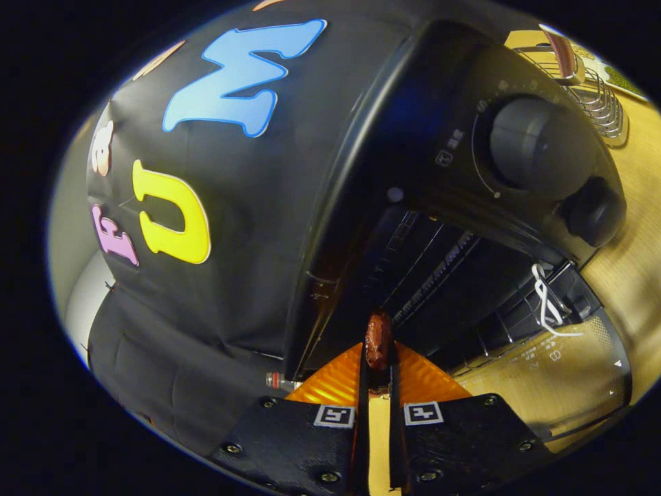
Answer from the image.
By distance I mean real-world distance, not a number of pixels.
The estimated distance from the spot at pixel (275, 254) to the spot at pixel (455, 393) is 0.43 m.
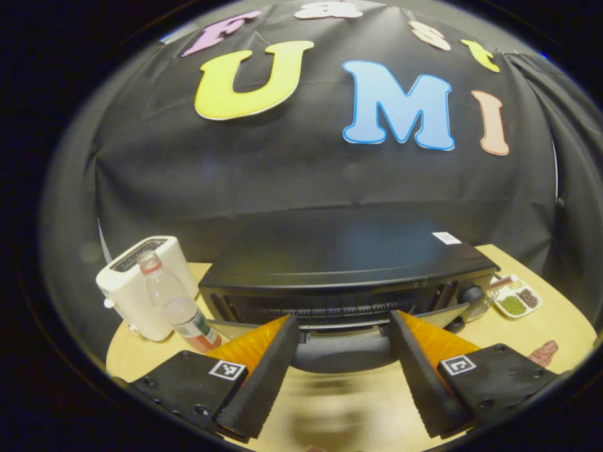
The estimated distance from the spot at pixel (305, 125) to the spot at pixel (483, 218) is 0.70 m.
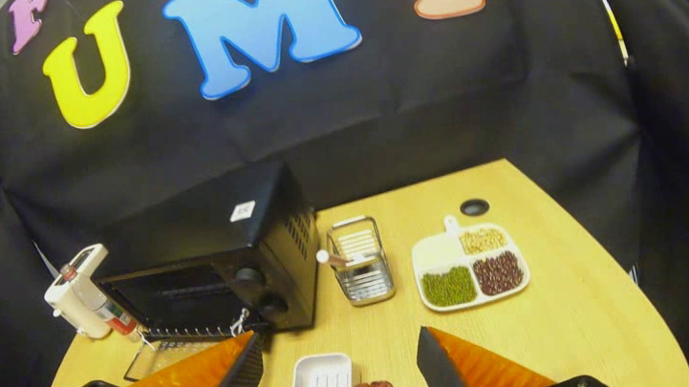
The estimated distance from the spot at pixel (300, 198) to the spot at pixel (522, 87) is 0.50 m.
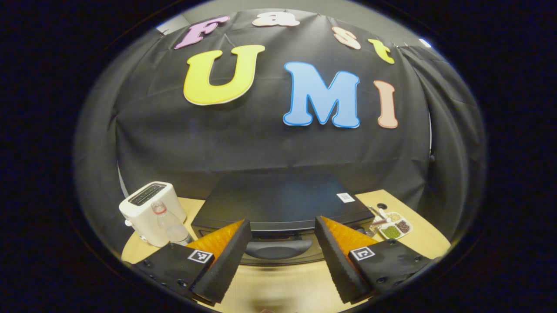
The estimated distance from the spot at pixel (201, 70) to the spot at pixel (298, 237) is 0.68 m.
